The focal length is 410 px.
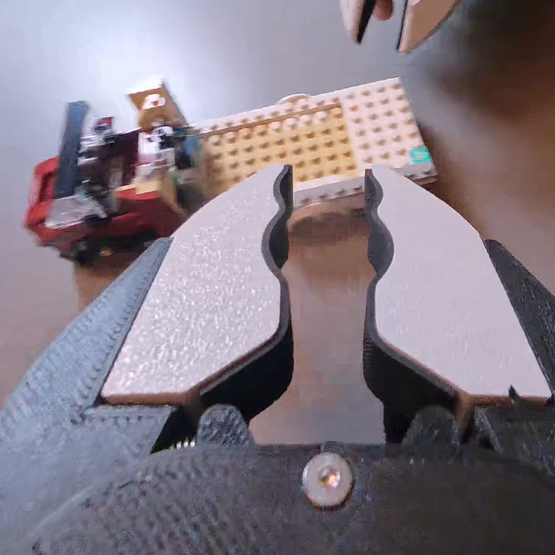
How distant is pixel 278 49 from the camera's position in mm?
248

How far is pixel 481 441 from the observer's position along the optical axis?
6.3cm

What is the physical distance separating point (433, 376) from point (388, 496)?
0.069 ft

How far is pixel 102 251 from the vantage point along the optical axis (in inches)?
8.44

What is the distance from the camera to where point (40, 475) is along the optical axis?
6.4 cm

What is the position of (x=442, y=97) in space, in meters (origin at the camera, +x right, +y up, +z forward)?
(0.095, 0.103, 0.211)

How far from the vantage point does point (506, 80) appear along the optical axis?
0.20 meters

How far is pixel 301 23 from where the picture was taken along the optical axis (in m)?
0.25

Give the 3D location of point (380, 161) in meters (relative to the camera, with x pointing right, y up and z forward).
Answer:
(0.049, 0.055, 0.183)

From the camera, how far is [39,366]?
0.249 feet

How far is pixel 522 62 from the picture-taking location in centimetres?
20.7

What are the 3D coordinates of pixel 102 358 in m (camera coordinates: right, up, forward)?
(-0.028, -0.012, 0.076)

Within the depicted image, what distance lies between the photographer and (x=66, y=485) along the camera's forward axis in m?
0.06
